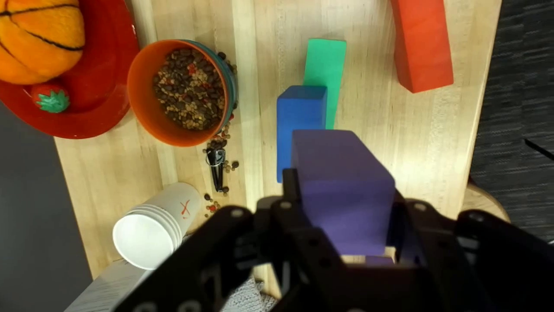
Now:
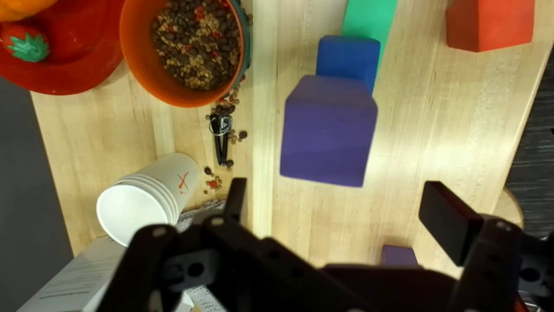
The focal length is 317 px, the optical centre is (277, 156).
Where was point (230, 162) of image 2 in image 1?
[226, 188]
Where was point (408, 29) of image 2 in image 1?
[365, 71]
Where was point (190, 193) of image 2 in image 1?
[192, 218]
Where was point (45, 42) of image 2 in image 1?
[66, 96]
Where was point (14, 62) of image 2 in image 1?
[41, 114]
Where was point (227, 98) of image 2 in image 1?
[219, 134]
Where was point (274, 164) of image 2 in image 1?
[264, 188]
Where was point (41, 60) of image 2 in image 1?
[63, 110]
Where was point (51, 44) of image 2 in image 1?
[71, 97]
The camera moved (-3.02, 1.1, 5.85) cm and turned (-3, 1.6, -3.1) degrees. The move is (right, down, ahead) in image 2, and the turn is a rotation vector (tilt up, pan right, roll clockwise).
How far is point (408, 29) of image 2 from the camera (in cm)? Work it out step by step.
Match in image 1: (365, 71)
Lens distortion: small
Corrected for the turn = (365, 71) rotated by (3, -1.6, 3.1) degrees = (362, 58)
Shift in x = 362 - 408 = -46 px
Pixels from centre = 362 - 277 = 85 px
Depth = (focal length · move right - pixels from centre · move ahead) / shift = (317 · (-3.02) - 85 · 5.85) / (-46) = (-957.34 - 497.25) / (-46) = -1454.59 / (-46) = 31.6 cm
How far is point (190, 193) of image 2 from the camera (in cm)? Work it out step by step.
Match in image 1: (192, 218)
Lens distortion: small
Corrected for the turn = (192, 218) rotated by (3, -1.6, 3.1) degrees = (180, 196)
Shift in x = 180 - 190 = -10 px
Pixels from centre = 180 - 277 = -97 px
Depth = (focal length · move right - pixels from centre · move ahead) / shift = (317 · (-3.02) - (-97) · 5.85) / (-10) = (-957.34 - (-567.45)) / (-10) = -389.89 / (-10) = 39.0 cm
